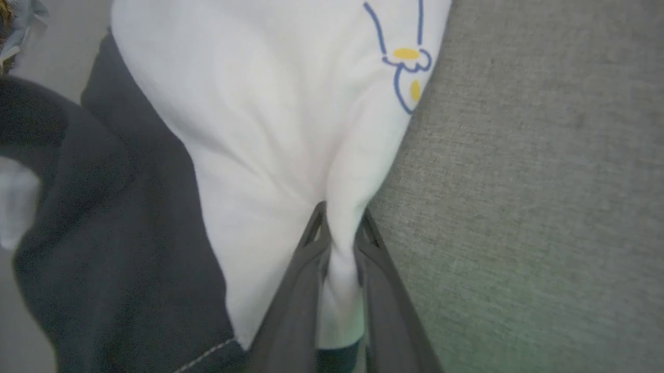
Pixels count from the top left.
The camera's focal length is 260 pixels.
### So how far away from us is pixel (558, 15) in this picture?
About 9.0cm from the camera.

